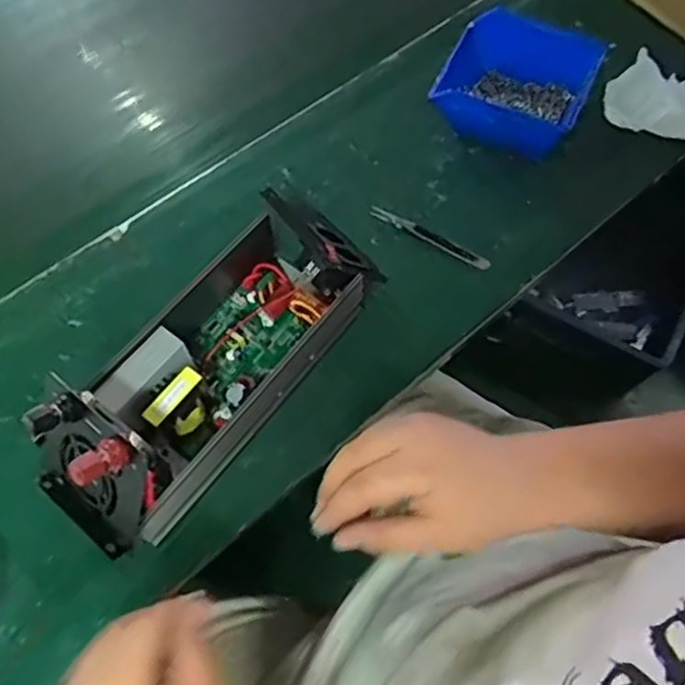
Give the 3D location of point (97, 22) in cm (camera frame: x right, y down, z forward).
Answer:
(-73.3, -95.7, 192.0)

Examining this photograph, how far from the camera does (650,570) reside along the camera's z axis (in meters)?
0.35

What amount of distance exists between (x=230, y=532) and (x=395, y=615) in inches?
5.18

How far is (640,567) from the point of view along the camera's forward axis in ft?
1.19

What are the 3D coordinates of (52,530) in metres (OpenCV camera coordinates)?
(-0.210, 0.136, 0.476)

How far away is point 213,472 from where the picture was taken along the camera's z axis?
48.0cm

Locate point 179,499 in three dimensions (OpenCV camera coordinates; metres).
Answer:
(-0.117, 0.113, 0.471)

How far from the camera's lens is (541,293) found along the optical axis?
1.38m

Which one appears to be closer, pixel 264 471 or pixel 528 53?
pixel 264 471

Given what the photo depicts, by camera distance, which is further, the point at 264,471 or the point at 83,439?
the point at 264,471

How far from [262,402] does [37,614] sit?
0.684 ft

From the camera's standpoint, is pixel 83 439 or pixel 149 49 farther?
pixel 149 49

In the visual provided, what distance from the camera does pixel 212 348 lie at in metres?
0.52

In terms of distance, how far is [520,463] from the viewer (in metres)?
0.39

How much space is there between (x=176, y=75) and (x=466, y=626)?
2250 millimetres

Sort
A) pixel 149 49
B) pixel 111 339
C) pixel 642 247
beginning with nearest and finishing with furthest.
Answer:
1. pixel 111 339
2. pixel 642 247
3. pixel 149 49

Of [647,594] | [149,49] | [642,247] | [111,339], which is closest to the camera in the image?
[647,594]

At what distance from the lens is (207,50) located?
2146 mm

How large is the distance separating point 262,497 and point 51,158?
159.3 centimetres

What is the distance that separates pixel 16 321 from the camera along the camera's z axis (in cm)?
55.5

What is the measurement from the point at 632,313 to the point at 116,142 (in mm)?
1615

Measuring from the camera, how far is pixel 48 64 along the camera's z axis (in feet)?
5.34

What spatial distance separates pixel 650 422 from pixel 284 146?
39.7cm
